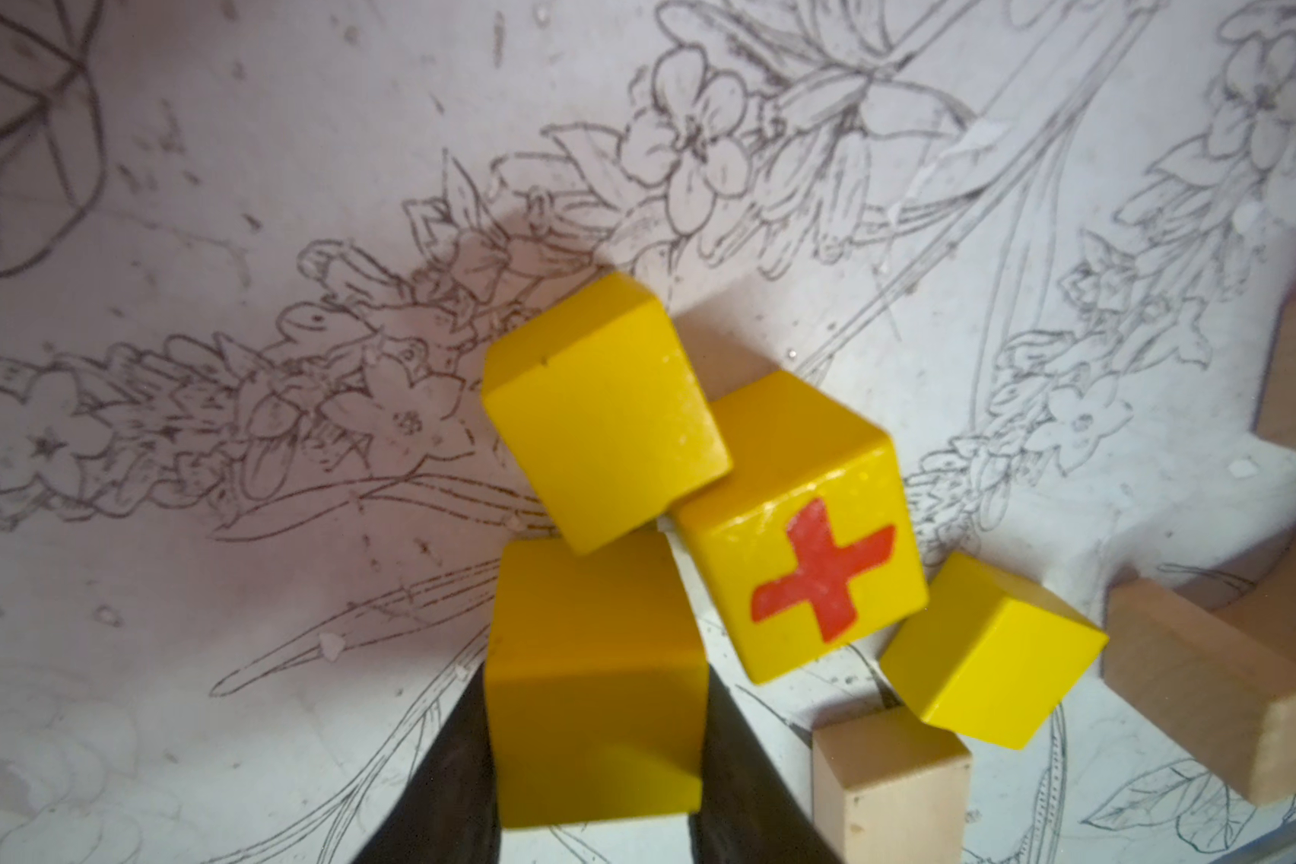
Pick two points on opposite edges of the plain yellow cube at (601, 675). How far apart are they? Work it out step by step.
Real size ~ 3.1 cm
Edge pixels: (485, 688), (708, 665)
Size in pixels = sqrt((708 - 485)**2 + (688 - 665)**2) = 224 px
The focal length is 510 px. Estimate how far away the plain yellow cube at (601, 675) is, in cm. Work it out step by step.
Distance = focal length * real size / size in pixels = 510 * 3.1 / 224 = 7.1 cm
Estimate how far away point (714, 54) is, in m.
0.075
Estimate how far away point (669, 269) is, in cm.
8.4
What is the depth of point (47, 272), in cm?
7.2
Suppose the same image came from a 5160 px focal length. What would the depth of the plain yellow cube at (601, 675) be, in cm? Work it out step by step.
Distance = focal length * real size / size in pixels = 5160 * 3.1 / 224 = 71.4 cm
